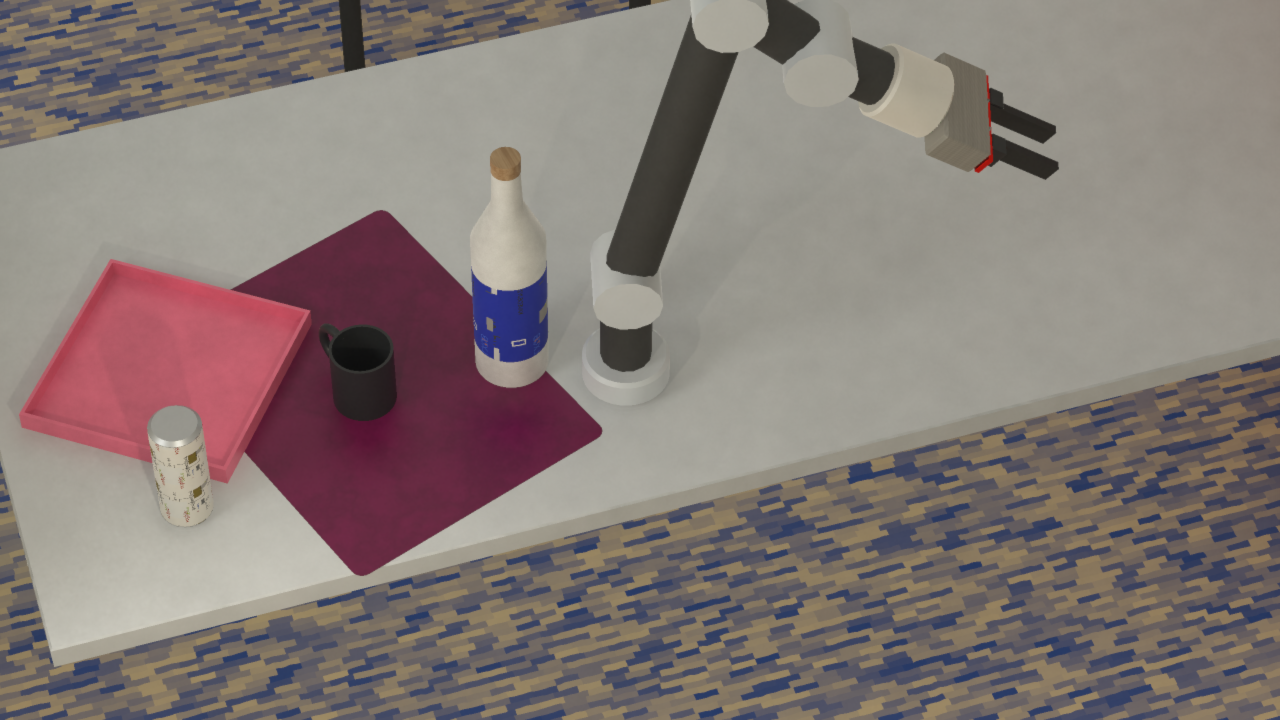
Guess how far the tray at (165,362) is from the lens. (in m)
roughly 3.48 m
Please report the distance between the lens and the can at (180,465). (in m)
roughly 3.27 m
Depth estimate for point (984,450), please. (in m)
roughly 4.23 m
